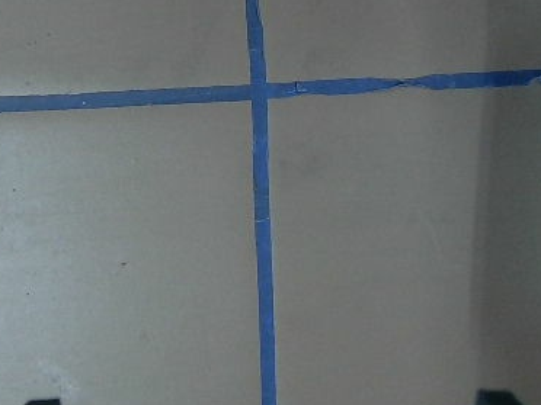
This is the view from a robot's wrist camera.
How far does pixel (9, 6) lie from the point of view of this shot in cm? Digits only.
40.5
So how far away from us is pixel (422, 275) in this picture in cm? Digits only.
46.6
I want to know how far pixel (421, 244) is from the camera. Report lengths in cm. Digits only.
46.1
